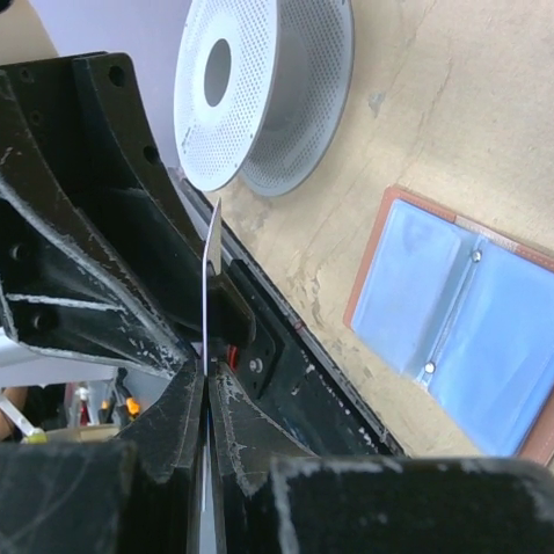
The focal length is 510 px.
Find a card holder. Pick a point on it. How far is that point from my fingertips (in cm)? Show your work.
Where the fingertips would meet: pixel (208, 374), depth ≈ 14.8 cm
Card holder: pixel (469, 318), depth ≈ 26.9 cm
Forward = object depth - fingertip depth = 26.9 - 14.8 = 12.1 cm
Right of the fingertips ≈ 13.9 cm
Down from the fingertips ≈ -0.9 cm
Distance = √(forward² + right² + down²) = √(12.1² + 13.9² + (-0.9)²) = 18.5 cm
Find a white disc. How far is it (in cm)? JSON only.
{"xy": [227, 55], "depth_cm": 41.6}
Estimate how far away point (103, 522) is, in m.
0.030
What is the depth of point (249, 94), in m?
0.369
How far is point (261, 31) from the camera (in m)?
0.354
